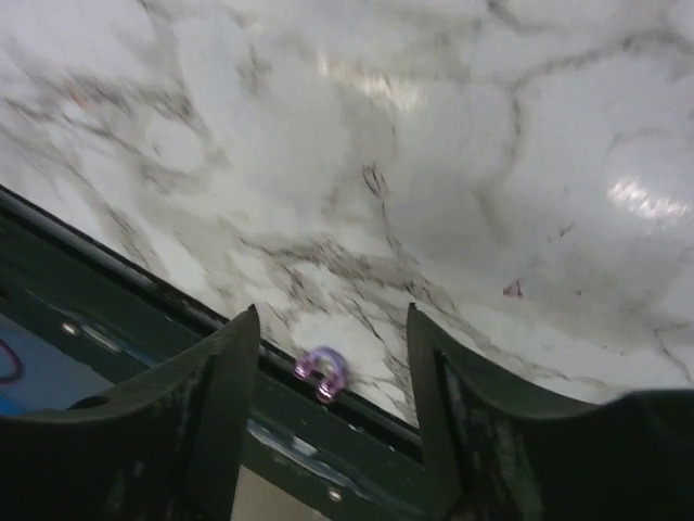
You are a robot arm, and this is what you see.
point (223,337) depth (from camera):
12 cm
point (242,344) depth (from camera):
12 cm
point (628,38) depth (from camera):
11 cm
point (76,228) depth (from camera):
26 cm
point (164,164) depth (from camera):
20 cm
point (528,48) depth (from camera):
12 cm
